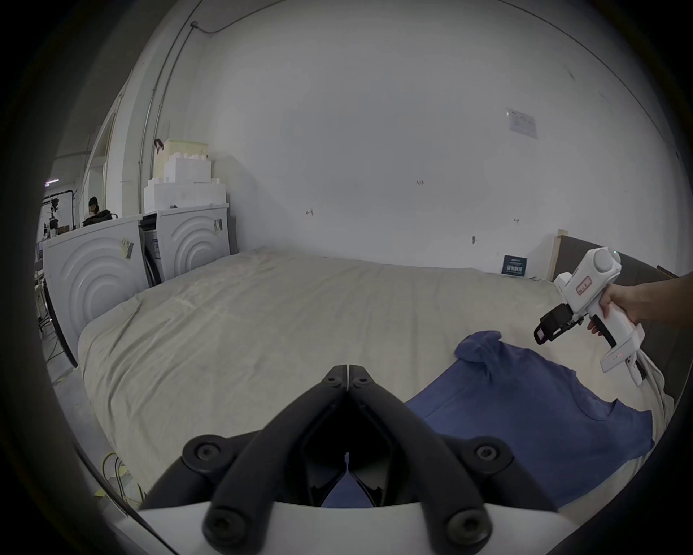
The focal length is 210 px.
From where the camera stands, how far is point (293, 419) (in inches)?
2.42

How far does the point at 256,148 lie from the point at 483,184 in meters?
1.449

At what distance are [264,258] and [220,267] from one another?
252 millimetres

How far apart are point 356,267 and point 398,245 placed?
12.39 inches

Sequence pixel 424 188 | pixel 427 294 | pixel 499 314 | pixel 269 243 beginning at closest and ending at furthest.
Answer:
1. pixel 499 314
2. pixel 427 294
3. pixel 424 188
4. pixel 269 243

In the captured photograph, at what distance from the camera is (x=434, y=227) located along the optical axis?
103.5 centimetres

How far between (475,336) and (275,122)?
1.546 meters

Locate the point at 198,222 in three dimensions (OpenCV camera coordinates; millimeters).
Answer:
(-879, -326, 973)

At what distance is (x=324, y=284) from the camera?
733 mm

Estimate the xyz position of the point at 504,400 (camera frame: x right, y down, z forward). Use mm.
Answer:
(271, 211, 241)

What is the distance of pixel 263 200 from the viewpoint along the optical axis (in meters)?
1.246

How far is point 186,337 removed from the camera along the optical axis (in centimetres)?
37.6

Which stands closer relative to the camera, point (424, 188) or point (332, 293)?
point (332, 293)

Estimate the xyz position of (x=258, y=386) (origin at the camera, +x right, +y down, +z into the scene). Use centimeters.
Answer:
(-14.7, 18.1, 29.0)

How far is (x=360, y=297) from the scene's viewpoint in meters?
0.637

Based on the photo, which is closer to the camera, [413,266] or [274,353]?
[274,353]

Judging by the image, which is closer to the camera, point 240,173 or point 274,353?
point 274,353

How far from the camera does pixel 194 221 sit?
0.940 metres

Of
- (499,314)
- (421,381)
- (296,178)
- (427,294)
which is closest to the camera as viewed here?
(421,381)

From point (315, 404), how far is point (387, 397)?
0.030 m

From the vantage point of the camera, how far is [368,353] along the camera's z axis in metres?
0.387

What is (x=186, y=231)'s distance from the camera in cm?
89.8

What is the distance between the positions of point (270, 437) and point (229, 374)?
13.31 inches
